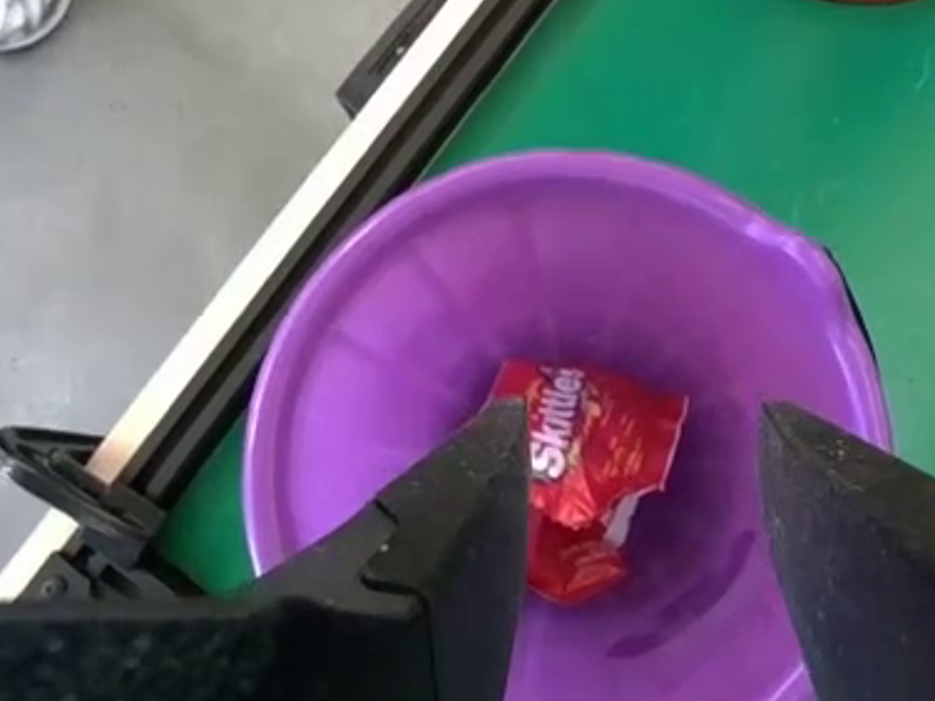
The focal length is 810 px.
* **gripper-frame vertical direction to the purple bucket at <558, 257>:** down
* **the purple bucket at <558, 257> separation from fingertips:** 16.1 centimetres
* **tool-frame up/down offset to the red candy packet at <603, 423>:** down 9.2 centimetres
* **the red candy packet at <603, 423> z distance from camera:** 29.9 centimetres
